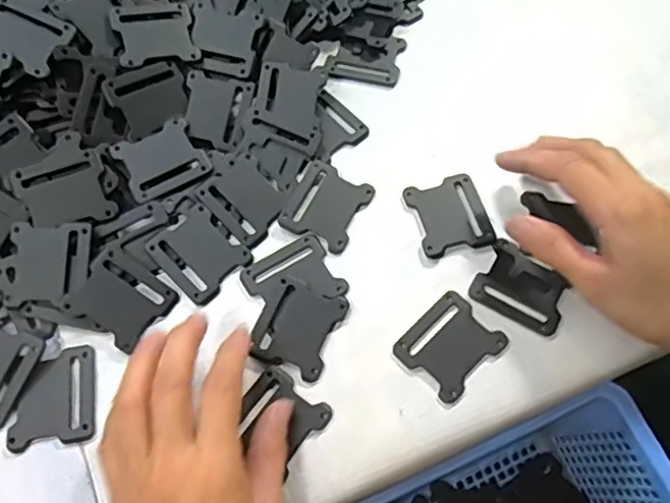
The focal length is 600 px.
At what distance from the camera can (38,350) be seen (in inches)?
12.73

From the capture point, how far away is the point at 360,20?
0.426m

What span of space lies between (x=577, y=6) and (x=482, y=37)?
0.077 meters

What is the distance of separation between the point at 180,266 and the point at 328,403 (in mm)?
116

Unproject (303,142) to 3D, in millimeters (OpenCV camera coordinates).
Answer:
(-20, -69, 380)

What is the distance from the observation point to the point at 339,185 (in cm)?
37.1

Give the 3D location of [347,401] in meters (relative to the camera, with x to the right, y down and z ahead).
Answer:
(0.007, 0.080, 0.321)

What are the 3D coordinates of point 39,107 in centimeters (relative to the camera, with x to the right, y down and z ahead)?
(-18.1, -8.8, 37.0)

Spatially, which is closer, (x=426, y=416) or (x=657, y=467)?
(x=426, y=416)

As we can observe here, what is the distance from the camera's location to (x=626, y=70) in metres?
0.417

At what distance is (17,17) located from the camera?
1.203 feet

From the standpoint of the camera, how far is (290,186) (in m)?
0.374

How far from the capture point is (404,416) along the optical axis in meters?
0.318

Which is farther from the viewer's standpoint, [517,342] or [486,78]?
[486,78]

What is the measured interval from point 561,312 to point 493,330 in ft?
0.136

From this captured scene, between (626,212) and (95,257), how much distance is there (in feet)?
0.924

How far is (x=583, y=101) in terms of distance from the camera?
1.343ft

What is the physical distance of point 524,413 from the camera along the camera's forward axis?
32.1 centimetres

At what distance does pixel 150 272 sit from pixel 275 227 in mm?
77

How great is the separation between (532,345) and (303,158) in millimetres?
176

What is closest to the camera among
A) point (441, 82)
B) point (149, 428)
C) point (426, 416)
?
point (149, 428)

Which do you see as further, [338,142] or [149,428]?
[338,142]

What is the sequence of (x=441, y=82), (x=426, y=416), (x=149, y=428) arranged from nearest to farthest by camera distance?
(x=149, y=428)
(x=426, y=416)
(x=441, y=82)
